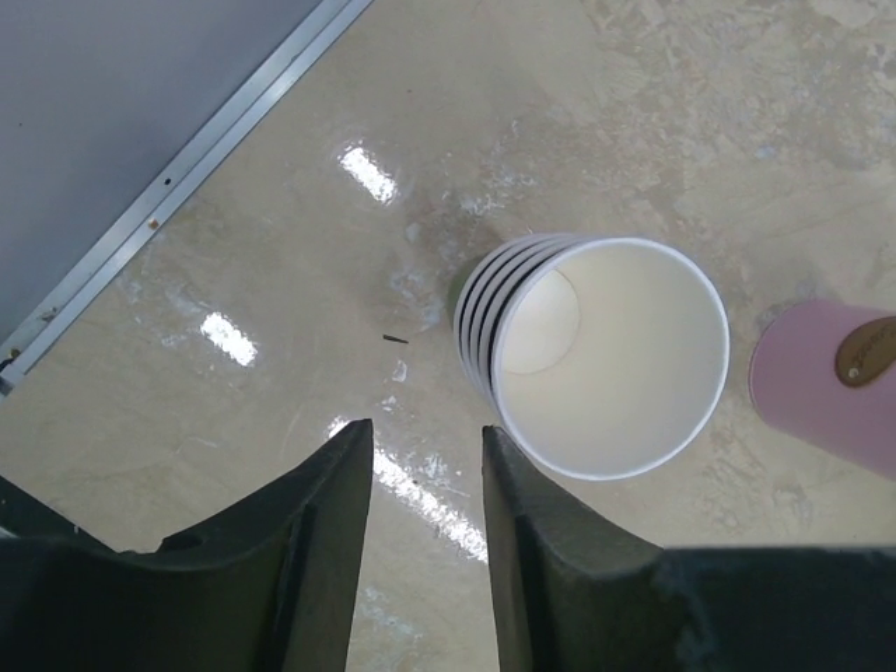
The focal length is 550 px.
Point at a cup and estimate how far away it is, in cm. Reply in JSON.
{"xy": [822, 377], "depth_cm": 34.1}
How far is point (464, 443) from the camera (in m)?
0.378
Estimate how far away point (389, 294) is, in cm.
35.1
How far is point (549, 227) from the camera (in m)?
0.361
